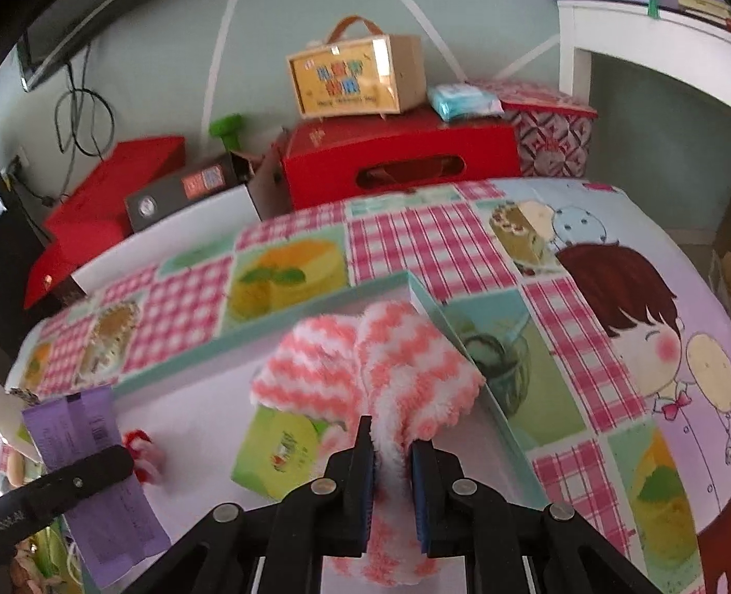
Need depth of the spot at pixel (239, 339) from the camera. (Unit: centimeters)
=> 20.4 cm
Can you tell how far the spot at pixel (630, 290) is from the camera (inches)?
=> 7.5 in
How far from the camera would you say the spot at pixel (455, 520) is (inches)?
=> 2.5 in
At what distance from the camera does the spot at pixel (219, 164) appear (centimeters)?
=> 37.2 cm
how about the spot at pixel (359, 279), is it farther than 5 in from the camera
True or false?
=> true
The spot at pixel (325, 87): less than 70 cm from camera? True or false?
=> true
